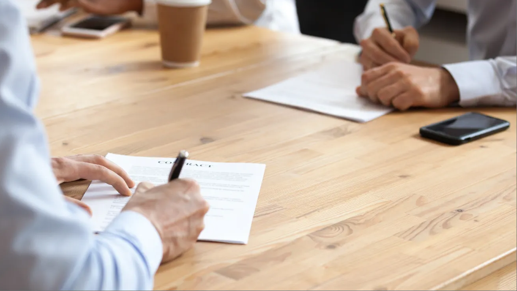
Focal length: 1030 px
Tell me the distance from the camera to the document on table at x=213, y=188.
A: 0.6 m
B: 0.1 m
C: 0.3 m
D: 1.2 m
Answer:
D: 1.2 m
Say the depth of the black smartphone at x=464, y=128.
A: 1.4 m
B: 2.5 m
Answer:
A: 1.4 m
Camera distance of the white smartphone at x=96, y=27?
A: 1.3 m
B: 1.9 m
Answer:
B: 1.9 m
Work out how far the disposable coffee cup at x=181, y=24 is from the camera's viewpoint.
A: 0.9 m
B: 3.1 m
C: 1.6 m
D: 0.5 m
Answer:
C: 1.6 m
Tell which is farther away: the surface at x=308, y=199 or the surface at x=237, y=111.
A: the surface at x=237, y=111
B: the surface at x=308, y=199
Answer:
A: the surface at x=237, y=111
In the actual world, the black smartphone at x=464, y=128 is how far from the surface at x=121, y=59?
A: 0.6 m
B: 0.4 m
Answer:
A: 0.6 m
